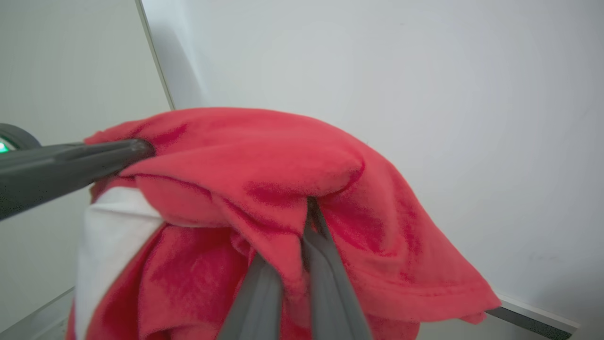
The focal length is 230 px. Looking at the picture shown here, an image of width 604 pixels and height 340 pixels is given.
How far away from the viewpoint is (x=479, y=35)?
33.6 cm

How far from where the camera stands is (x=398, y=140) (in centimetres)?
49.9

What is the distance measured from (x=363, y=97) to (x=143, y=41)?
59.8 cm

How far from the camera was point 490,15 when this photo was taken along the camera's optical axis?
0.316 metres

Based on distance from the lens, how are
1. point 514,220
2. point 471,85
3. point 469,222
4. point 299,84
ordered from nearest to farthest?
point 471,85
point 514,220
point 469,222
point 299,84

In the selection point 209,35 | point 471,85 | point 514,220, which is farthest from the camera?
point 209,35

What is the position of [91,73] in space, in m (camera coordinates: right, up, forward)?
(-0.424, 0.235, 0.449)

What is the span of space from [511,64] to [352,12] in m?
0.287

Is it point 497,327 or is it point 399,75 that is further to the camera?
point 497,327

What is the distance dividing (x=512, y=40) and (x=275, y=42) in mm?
479

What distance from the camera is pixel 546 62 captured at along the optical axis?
30.1 cm

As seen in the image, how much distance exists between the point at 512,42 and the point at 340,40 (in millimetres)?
292

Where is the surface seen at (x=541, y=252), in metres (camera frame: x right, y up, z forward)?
(0.475, -0.127, 0.423)

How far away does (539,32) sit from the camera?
292 millimetres

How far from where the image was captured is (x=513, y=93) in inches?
13.51

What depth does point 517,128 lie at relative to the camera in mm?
360

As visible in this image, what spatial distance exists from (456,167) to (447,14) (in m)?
0.267

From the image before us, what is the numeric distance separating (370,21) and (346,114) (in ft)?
0.613

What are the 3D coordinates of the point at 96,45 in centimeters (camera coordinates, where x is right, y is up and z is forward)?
(-41.3, 29.1, 44.5)

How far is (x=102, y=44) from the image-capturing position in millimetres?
454

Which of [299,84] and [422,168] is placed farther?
[299,84]

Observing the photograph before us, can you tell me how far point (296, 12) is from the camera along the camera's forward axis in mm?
501

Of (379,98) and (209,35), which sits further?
(209,35)
